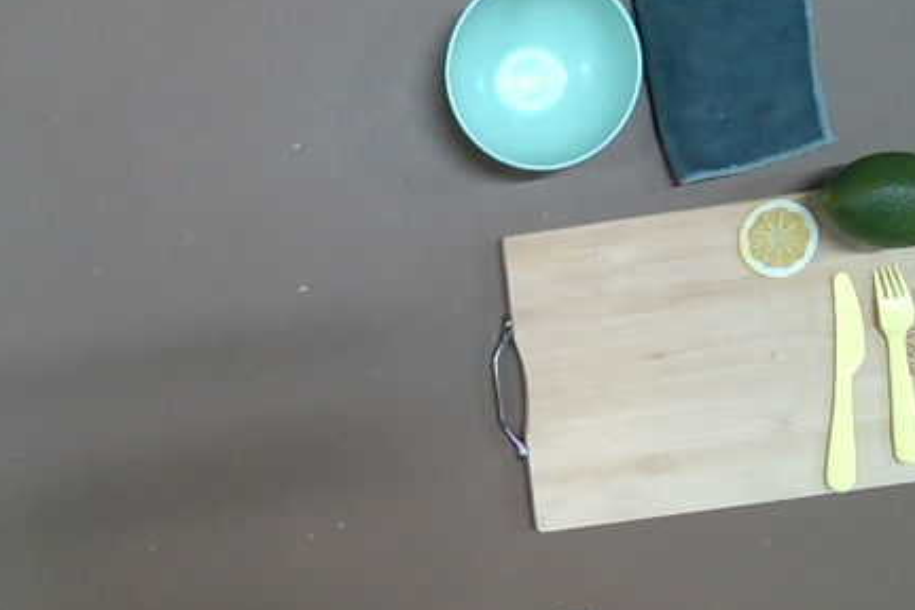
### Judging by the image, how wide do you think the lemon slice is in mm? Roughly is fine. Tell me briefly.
59 mm, roughly.

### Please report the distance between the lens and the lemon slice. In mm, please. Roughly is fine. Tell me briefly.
It's 612 mm away.

